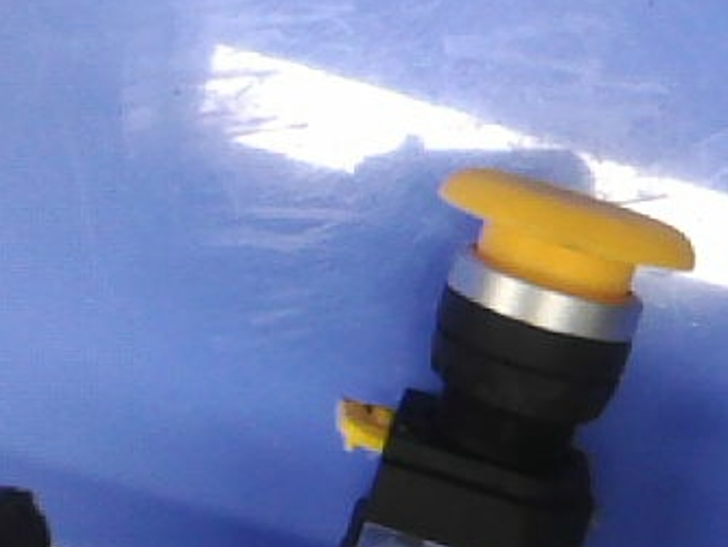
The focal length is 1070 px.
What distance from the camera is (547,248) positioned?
0.496 feet

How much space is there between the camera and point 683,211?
17.6 cm

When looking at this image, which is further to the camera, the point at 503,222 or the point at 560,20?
the point at 560,20

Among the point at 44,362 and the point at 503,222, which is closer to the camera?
the point at 503,222

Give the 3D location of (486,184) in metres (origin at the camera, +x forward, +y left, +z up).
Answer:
(0.154, -0.018, 0.013)

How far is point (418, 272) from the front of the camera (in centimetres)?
18.2

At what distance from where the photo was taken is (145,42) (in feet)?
0.61

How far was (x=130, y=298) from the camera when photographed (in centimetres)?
18.8

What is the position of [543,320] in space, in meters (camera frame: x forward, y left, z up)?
(0.153, -0.026, -0.007)

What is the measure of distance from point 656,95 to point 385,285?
5.5cm

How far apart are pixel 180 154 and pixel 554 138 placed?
0.208ft

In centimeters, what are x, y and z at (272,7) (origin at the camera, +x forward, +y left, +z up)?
(18.3, 1.5, 4.4)

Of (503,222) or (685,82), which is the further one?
(685,82)

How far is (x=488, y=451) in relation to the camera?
0.517 feet

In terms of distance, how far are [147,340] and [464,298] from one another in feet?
0.20

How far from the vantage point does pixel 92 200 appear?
0.19 m

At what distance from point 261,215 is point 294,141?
0.01 m

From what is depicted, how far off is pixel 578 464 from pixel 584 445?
0.02m

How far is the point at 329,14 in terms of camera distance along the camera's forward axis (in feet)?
0.59

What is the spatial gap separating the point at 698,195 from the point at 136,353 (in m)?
0.10

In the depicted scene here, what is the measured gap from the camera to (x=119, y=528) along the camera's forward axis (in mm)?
191
